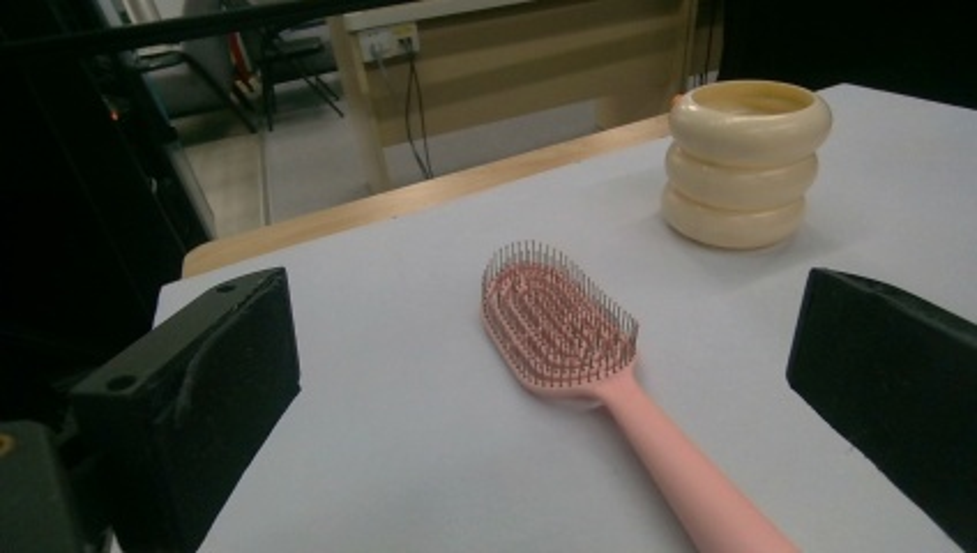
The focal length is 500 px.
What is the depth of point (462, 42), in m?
1.513
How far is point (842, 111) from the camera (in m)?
0.563
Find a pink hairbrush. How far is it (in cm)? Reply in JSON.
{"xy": [561, 328], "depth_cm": 30.9}
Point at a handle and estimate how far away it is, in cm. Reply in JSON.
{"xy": [726, 526], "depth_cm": 19.2}
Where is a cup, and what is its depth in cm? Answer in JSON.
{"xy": [752, 125], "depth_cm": 31.9}
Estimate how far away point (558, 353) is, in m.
0.291
